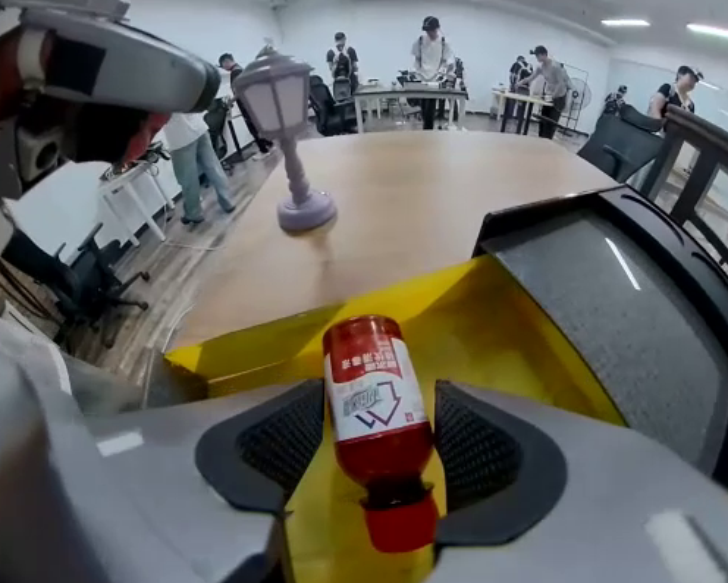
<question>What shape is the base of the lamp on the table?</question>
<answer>The lamp's base is round.</answer>
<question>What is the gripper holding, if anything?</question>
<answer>It is holding a small red bottle with a white and red label between its black fingers.</answer>
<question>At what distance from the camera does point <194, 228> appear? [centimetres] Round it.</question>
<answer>196 cm</answer>
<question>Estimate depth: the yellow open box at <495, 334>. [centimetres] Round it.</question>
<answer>16 cm</answer>
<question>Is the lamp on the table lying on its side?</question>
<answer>No, the lamp is standing upright.</answer>
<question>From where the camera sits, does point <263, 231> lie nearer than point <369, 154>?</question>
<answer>Yes</answer>
